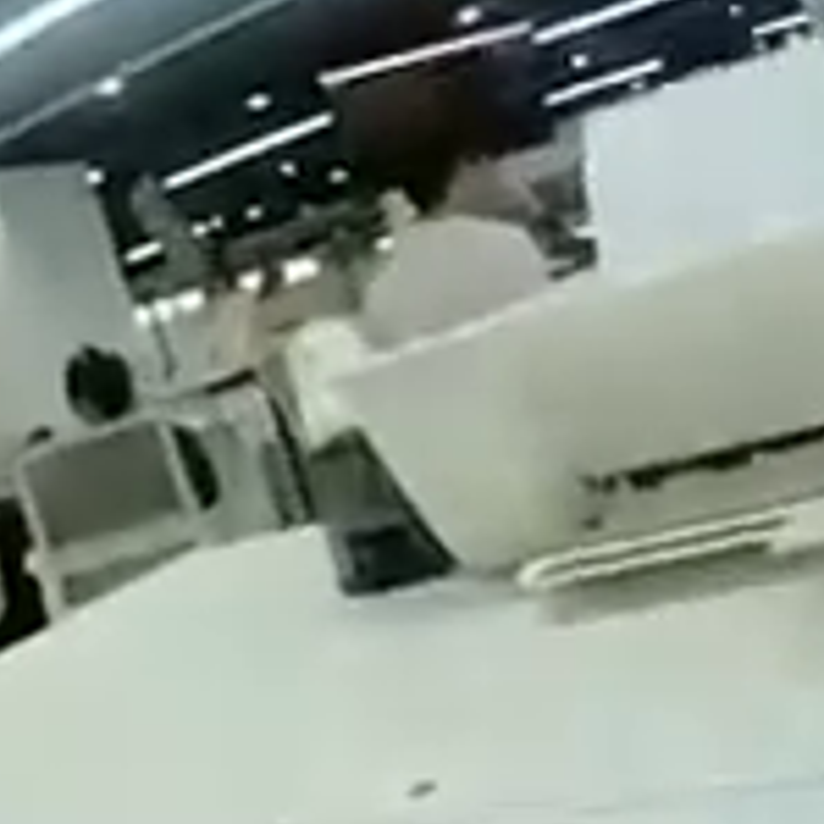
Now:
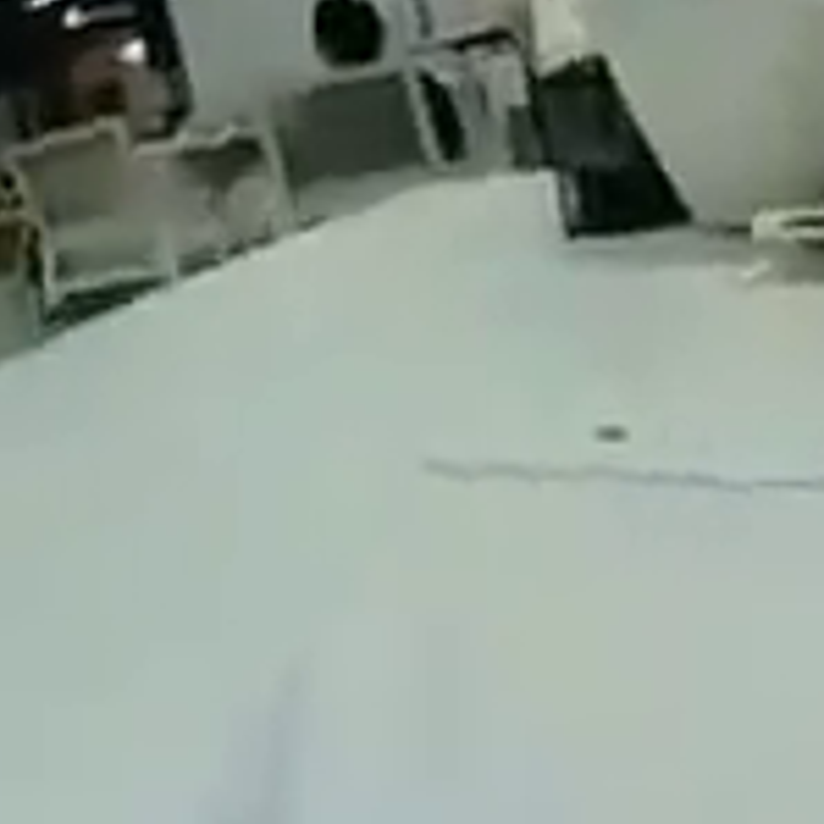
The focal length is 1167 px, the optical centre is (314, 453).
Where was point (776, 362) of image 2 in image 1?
[559, 701]
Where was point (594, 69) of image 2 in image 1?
[354, 441]
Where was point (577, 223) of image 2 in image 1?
[354, 583]
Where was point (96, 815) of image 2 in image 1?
out of view
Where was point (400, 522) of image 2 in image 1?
out of view
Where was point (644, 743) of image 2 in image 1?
out of view
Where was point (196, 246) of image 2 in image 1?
out of view
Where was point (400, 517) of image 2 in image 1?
out of view
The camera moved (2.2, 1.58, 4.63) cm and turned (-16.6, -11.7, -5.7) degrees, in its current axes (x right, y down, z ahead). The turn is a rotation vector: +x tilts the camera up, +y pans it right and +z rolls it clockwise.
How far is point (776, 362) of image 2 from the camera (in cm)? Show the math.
Same point in image 1: (559, 701)
Lens distortion: too large to triangulate
Estimated depth ≈ 38.6 cm
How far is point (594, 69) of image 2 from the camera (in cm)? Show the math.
Same point in image 1: (354, 441)
Lens distortion: too large to triangulate
Estimated depth ≈ 62.2 cm
